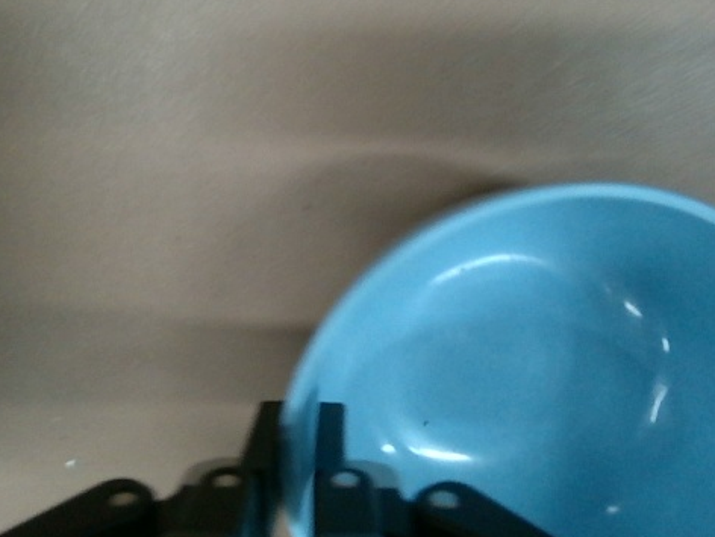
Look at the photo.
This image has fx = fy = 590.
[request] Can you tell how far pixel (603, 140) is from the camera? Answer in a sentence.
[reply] I'd say 17.2 cm.
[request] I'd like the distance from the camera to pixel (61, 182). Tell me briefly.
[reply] Somewhere near 17.0 cm.
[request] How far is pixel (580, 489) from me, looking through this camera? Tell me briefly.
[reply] Depth: 18.1 cm.
